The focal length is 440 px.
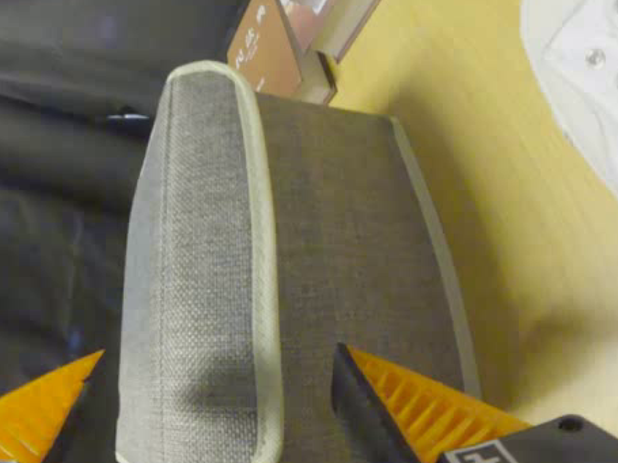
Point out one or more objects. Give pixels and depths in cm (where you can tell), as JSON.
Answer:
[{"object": "brown box", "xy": [269, 48], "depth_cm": 50.2}, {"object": "grey fabric lid", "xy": [215, 262]}, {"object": "wooden table", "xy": [514, 250], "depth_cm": 25.0}]

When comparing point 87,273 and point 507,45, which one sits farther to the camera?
point 87,273

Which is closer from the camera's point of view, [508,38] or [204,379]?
[204,379]

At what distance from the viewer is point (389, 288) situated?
0.794 ft

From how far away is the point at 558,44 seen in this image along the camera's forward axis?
0.196 metres

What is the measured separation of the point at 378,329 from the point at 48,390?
0.530 ft

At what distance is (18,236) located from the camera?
82.5cm

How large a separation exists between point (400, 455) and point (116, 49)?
1.051 m

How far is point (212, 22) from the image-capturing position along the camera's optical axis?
0.838 metres

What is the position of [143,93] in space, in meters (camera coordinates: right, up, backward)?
(-0.399, 0.388, -0.987)

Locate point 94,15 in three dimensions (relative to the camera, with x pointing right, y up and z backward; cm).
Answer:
(-45.0, 53.6, -77.5)

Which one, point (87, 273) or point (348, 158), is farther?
point (87, 273)

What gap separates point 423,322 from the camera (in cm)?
24.4

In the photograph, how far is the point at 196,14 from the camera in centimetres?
81.2

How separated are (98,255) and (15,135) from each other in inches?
16.32

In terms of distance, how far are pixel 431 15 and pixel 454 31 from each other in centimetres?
3.5

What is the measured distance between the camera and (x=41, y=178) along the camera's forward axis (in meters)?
0.912

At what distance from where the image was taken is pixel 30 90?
90.4 cm
